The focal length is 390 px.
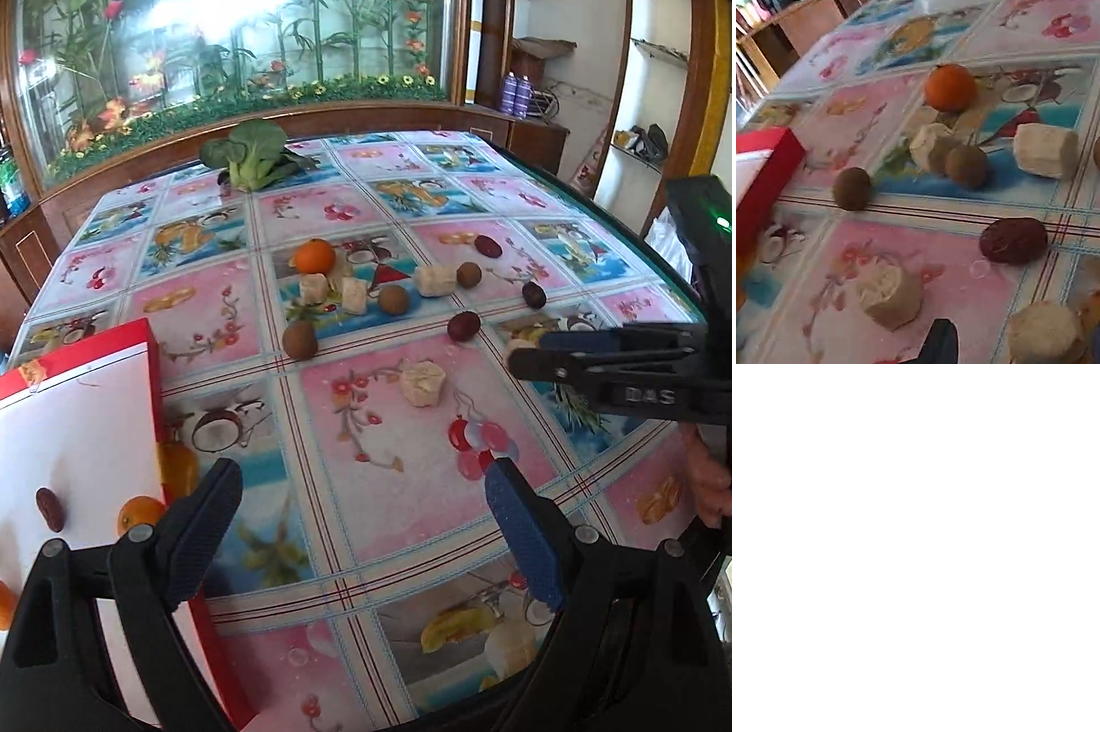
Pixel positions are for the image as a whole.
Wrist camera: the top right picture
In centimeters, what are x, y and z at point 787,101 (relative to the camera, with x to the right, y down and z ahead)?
(-16.4, -10.0, 45.3)

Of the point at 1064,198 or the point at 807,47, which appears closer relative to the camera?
the point at 1064,198

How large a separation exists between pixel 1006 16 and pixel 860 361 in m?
0.320

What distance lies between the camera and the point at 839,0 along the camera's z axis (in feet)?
4.729

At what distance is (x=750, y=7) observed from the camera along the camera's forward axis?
172.1 centimetres

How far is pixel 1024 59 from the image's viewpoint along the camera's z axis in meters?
0.269

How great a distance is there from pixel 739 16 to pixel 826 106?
188.9cm

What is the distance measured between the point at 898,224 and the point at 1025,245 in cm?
8.1

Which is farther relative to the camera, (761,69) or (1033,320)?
(761,69)

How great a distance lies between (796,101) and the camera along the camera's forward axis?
0.440 metres

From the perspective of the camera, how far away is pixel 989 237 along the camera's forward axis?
0.156 metres

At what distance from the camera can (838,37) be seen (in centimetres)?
54.3

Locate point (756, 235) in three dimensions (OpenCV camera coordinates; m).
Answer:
(-0.129, 0.036, 0.282)

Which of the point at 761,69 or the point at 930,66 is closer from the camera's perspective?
the point at 930,66

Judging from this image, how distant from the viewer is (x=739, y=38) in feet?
6.208

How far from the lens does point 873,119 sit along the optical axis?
308 millimetres

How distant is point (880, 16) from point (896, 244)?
439 mm
